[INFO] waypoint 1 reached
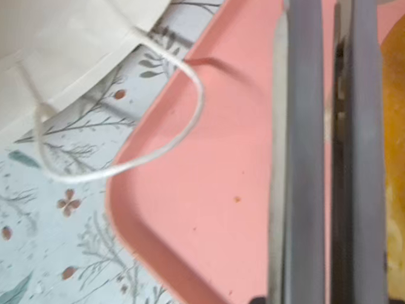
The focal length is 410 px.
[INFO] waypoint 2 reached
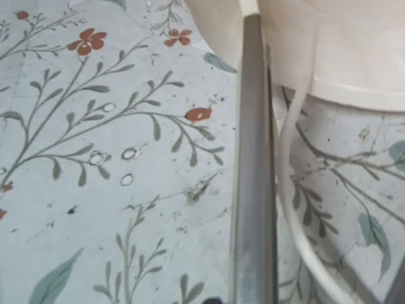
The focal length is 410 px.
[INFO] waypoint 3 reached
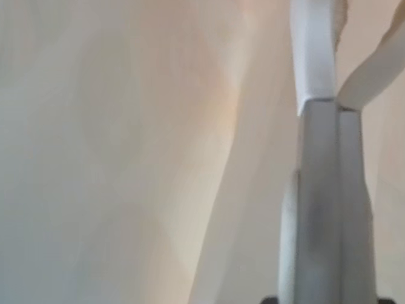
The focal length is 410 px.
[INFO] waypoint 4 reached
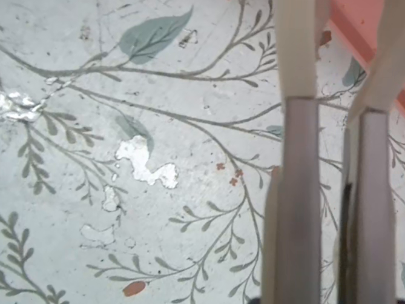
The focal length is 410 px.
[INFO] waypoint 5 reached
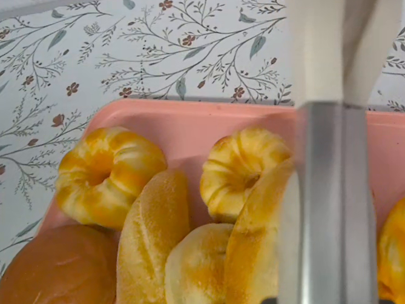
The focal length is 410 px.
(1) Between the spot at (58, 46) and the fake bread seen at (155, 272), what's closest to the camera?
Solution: fake bread seen at (155, 272)
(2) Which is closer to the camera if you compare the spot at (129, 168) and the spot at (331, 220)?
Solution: spot at (331, 220)
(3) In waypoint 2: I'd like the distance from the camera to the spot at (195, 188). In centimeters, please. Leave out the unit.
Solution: 16.6
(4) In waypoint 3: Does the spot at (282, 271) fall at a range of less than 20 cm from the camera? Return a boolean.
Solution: true
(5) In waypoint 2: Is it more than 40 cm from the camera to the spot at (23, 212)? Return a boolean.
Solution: false
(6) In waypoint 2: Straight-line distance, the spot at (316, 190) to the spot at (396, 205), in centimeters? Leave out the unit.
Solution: 3.0
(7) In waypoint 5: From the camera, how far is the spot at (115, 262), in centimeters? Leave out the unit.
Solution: 40.5
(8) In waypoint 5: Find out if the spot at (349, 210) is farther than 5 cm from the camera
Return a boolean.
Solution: true
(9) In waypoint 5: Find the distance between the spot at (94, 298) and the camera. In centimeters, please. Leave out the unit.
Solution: 38.6
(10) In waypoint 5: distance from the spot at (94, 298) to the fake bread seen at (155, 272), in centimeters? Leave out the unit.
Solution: 7.1
